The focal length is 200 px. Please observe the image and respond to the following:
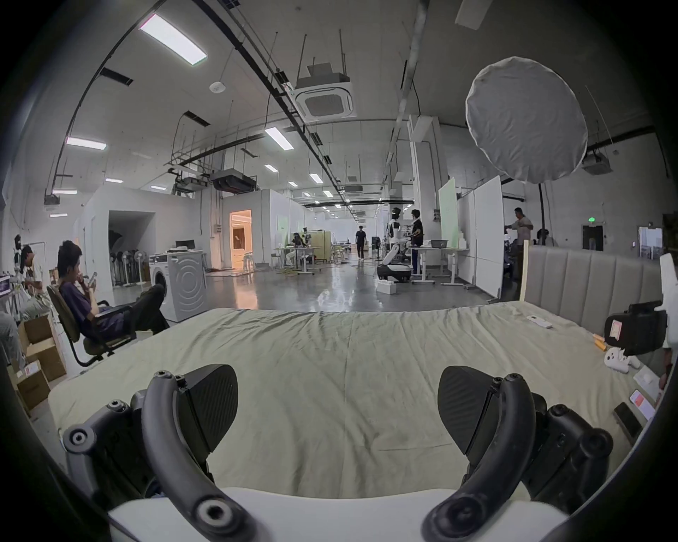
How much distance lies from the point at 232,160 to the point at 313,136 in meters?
3.029

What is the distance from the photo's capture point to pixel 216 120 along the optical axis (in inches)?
159.09

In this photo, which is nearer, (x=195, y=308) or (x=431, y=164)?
(x=195, y=308)

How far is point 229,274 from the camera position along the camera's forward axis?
19.050 feet

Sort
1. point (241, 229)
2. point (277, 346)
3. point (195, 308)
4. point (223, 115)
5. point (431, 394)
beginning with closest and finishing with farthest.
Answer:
point (431, 394) → point (277, 346) → point (195, 308) → point (223, 115) → point (241, 229)

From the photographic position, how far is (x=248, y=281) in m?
4.890

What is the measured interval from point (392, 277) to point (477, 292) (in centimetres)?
172.0

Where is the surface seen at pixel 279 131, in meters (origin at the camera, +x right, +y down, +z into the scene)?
(-1.321, -3.085, 3.609)

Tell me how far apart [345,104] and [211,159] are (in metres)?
5.748

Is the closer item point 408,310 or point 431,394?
point 431,394

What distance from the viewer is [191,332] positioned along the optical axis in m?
0.727

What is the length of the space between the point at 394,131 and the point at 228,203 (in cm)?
646.9

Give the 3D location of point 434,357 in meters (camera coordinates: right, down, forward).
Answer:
(0.304, 0.273, 0.559)

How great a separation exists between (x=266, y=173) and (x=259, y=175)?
1.139 feet

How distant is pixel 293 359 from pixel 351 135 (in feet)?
23.873

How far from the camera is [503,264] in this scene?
7.014 ft

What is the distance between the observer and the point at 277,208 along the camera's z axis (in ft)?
23.500

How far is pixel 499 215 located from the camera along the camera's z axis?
2.114 m

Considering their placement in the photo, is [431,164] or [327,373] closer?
[327,373]

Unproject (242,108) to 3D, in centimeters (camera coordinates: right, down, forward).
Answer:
(-259.3, -437.3, 380.1)

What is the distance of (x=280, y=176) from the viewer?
7.456 metres

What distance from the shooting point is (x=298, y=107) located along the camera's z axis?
2647mm

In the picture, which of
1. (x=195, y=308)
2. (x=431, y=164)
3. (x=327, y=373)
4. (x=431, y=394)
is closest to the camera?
(x=431, y=394)
